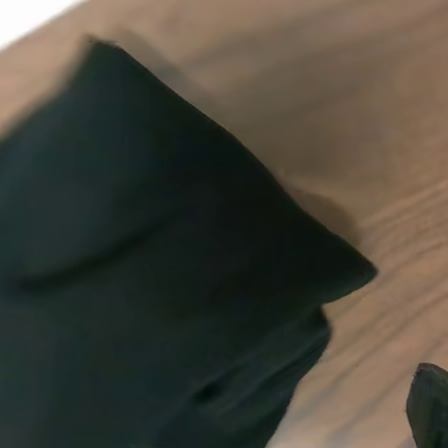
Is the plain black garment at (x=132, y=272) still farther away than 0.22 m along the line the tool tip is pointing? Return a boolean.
false

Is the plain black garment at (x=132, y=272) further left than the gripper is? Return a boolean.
true

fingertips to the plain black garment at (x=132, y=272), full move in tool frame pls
0.038 m left; 0.055 m down; 0.155 m forward

